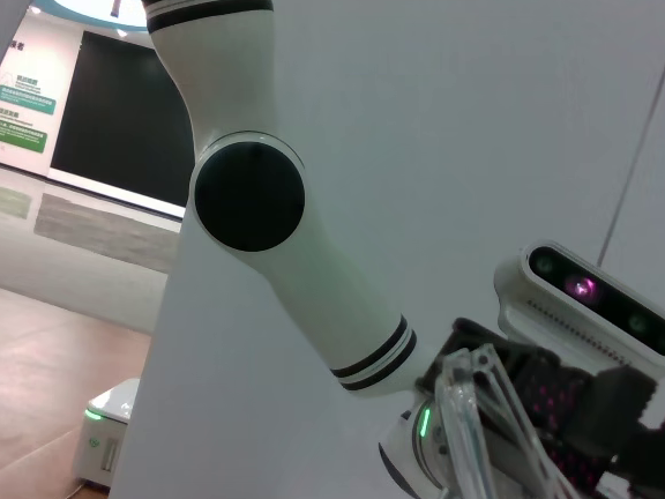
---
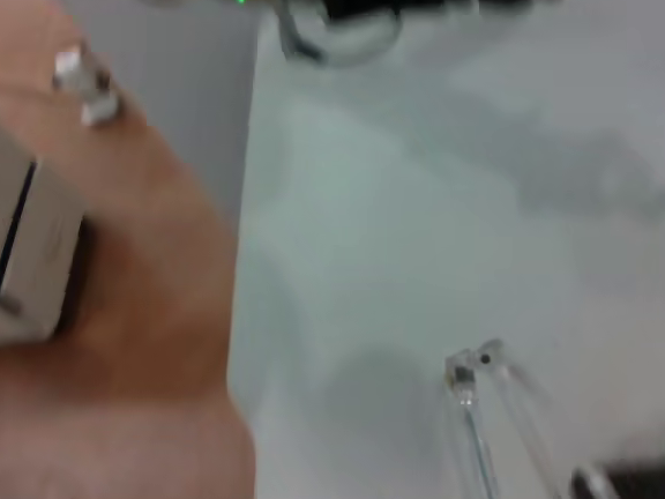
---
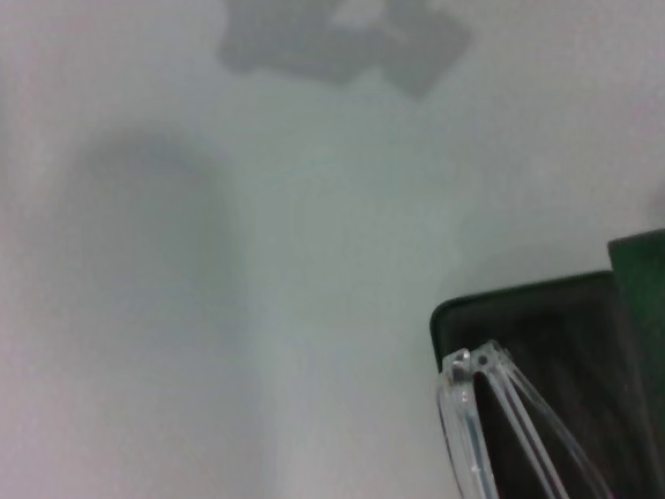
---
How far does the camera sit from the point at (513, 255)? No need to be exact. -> approximately 252mm
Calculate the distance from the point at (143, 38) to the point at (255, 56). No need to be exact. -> approximately 50mm
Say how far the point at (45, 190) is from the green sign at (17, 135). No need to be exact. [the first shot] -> approximately 345mm
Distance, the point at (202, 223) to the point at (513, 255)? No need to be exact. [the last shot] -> approximately 119mm
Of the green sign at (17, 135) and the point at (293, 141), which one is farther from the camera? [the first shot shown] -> the green sign at (17, 135)
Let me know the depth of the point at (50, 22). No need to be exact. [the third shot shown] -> approximately 305mm
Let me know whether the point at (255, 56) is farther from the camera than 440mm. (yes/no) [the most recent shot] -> no
